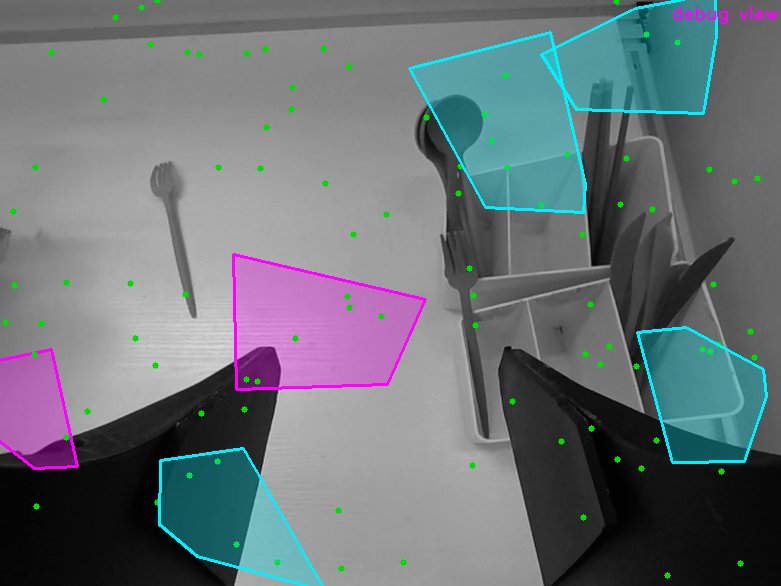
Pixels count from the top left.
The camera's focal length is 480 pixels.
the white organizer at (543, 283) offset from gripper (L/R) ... Right by 0.111 m
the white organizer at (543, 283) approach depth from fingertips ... 0.148 m
